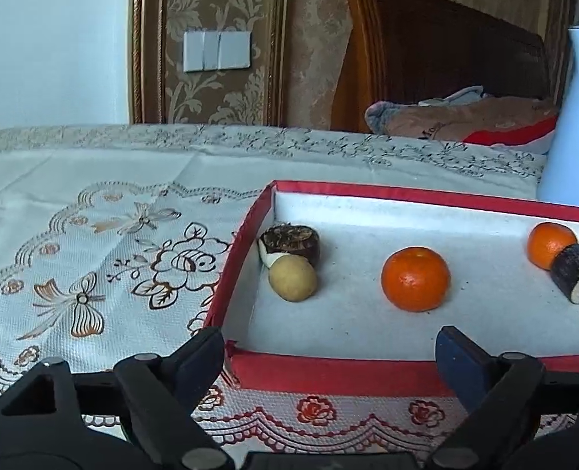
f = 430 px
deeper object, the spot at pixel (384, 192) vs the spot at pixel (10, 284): the spot at pixel (384, 192)
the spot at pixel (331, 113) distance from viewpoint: 129.1 cm
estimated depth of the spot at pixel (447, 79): 142.2 cm
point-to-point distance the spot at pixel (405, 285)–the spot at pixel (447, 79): 141.6 cm
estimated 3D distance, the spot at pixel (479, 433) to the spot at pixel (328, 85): 128.8 cm
